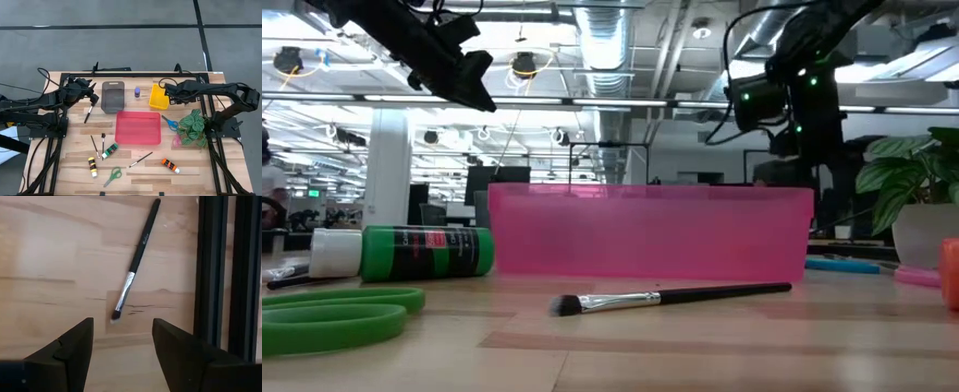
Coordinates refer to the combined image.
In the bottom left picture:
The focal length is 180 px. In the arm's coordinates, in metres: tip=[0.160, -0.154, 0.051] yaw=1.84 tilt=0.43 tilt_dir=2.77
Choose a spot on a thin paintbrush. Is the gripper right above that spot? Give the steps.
Thin paintbrush: at (134, 267)
Going straight down, the gripper lands at: (99, 312)
Offset right in the picture ~ 0.035 m
Offset up in the picture ~ 0.045 m
Picture right, in the arm's axes = (cos(yaw), sin(yaw)) = (cos(1.84), sin(1.84)) = (-0.266, 0.964)
Picture up, in the arm's axes = (-sin(yaw), cos(yaw)) = (-0.964, -0.266)
Move = offset right * picture right + offset up * picture up = 0.035 * (-0.266, 0.964) + 0.045 * (-0.964, -0.266) = (-0.053, 0.022) m
New position = tip + move = (0.160, -0.154) + (-0.053, 0.022) = (0.107, -0.132) m
Distance to move = sqrt((-0.053)**2 + 0.022**2) = 0.057 m
Lined up (within 0.02 m)? 0.057 >= 0.02, so no
